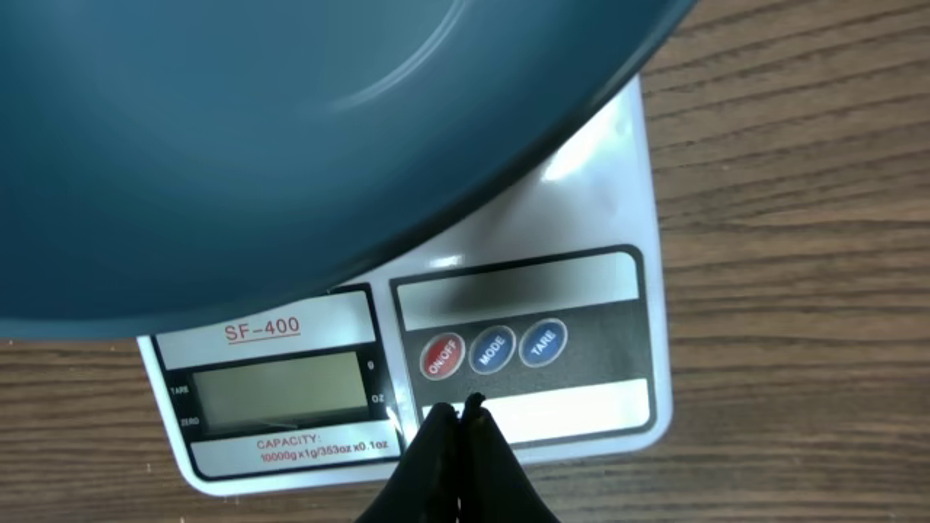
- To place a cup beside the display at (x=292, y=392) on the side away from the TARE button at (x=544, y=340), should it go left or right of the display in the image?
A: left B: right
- A
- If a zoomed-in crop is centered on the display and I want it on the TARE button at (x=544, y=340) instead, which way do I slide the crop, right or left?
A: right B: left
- A
